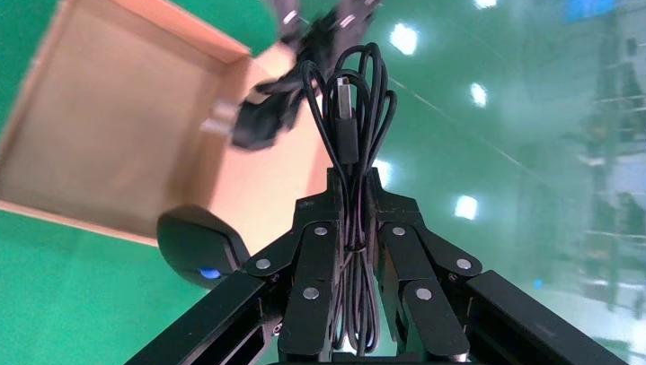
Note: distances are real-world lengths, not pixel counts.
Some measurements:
> Point (103, 234) to point (21, 56), how far?
Approximately 18.0 centimeters
> If you measured straight from point (457, 297) to point (243, 349) with a ruler, what would you get?
Approximately 5.4 centimeters
> In this picture, how far from the camera is point (145, 172)?
Approximately 42.2 centimeters
> Estimate depth: point (21, 56).
Approximately 35.8 centimeters
> Given point (243, 221) and point (243, 349), return the one closer to the camera.
Point (243, 349)
